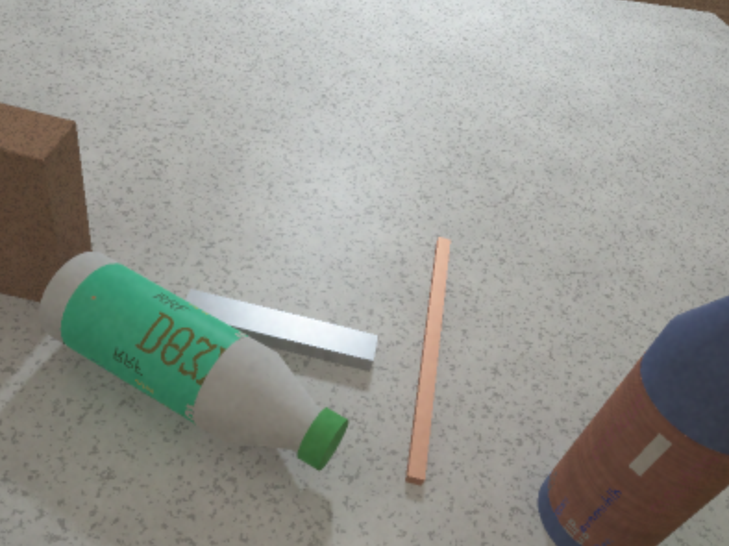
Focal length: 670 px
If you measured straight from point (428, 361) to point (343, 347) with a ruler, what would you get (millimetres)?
56
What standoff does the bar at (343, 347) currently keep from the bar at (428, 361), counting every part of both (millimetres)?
31
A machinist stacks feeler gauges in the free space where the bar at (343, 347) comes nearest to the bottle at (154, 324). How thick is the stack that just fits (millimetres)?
13
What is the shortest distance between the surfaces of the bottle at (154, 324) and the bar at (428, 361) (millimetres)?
42
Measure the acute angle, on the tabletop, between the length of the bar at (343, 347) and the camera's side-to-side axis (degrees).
8
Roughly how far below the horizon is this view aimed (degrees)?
41
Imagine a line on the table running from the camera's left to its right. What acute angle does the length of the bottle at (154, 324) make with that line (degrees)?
28
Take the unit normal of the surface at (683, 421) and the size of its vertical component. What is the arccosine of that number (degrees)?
90
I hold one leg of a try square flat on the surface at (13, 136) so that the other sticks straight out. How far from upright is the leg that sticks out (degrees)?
0
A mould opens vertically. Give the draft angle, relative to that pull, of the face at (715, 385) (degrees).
26
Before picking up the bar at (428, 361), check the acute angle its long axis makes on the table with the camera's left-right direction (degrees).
81
